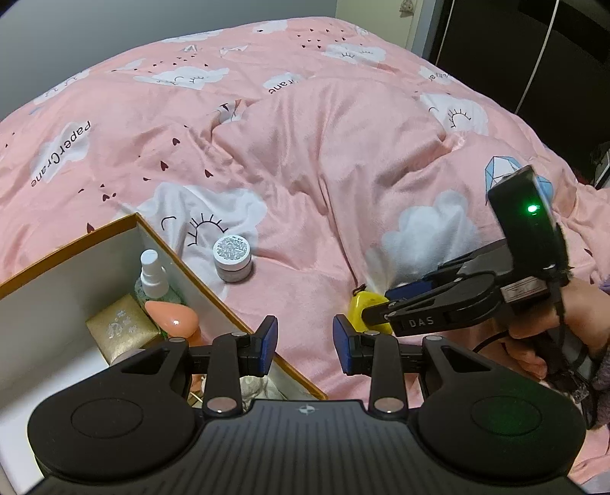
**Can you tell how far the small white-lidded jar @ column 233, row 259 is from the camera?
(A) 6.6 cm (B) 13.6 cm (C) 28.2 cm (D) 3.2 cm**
C

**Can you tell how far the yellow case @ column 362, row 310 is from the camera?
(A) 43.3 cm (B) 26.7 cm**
B

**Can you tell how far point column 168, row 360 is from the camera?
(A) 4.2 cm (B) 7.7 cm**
B

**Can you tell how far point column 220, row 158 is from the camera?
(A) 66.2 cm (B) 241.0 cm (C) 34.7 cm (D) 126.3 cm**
C

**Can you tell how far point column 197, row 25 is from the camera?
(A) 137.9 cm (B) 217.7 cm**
A

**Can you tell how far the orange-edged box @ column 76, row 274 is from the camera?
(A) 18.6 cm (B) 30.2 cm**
A

